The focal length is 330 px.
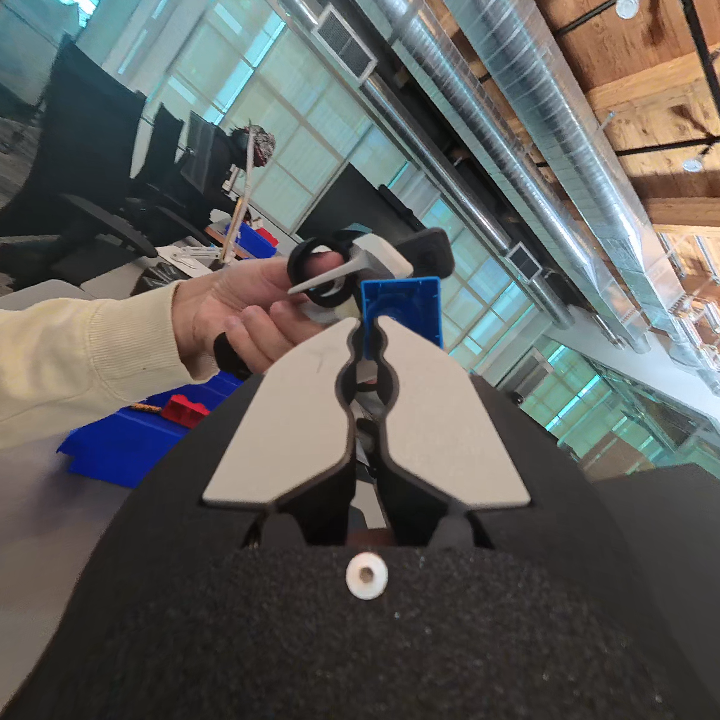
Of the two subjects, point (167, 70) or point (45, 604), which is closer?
point (45, 604)

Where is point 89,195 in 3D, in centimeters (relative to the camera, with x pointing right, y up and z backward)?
(-87.0, 53.6, -107.5)

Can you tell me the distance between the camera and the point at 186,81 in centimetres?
403.6

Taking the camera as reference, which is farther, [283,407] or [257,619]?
[283,407]

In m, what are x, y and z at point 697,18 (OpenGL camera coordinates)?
(1.641, 1.665, -1.489)

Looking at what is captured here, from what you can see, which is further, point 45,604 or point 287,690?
point 45,604

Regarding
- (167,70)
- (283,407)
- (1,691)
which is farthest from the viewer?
(167,70)

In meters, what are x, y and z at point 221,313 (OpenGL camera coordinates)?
(-0.098, 0.034, -0.237)

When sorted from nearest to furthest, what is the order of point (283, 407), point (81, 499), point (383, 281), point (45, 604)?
1. point (283, 407)
2. point (383, 281)
3. point (45, 604)
4. point (81, 499)

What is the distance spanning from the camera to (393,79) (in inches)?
157.65

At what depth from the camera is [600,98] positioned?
2502 mm

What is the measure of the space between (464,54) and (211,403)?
13.831 feet

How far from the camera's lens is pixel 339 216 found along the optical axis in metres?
3.654

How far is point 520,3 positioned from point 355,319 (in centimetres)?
307.8

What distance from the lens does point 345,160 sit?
477.4 cm

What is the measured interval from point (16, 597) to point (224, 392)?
344 millimetres

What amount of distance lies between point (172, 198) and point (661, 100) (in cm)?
312.6

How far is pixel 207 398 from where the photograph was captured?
59.2 centimetres

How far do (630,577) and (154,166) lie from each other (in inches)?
95.82

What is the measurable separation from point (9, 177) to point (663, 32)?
4.497 m

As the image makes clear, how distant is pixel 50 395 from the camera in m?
0.246

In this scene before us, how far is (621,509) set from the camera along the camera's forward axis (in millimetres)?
398

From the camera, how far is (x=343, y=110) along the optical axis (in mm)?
4501
